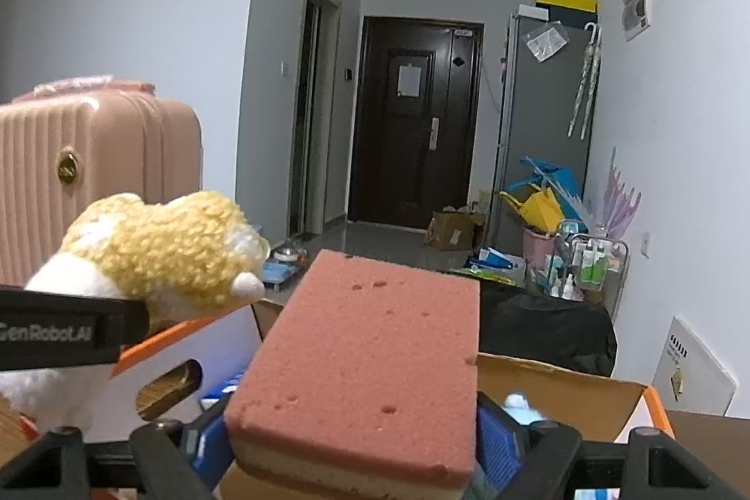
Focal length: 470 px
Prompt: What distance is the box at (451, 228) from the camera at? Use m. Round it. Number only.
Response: 4.01

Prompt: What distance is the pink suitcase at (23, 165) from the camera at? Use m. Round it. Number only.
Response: 0.32

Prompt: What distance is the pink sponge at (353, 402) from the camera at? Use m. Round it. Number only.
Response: 0.12

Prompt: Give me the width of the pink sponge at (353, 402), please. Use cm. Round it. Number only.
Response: 6

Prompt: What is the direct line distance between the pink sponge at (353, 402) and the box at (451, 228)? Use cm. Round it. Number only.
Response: 402

